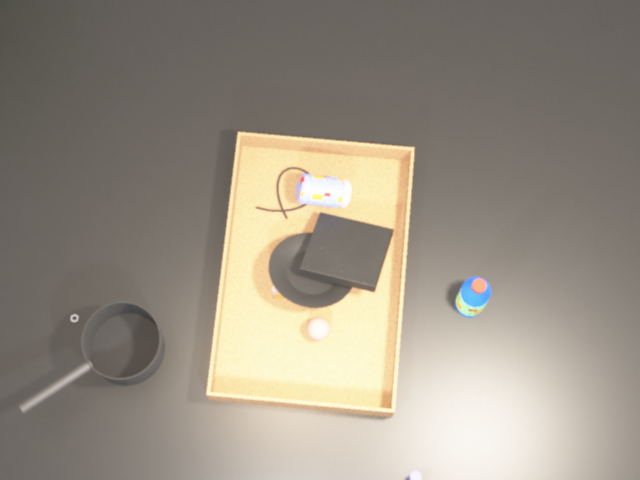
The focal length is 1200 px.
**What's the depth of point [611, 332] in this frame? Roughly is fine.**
Approx. 2.7 metres

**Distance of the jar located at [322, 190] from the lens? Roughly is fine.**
Approx. 2.7 metres

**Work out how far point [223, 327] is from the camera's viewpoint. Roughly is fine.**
Approx. 2.7 metres

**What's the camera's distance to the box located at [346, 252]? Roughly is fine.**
Approx. 2.6 metres

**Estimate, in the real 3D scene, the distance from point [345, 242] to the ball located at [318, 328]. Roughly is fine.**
Approx. 0.2 metres

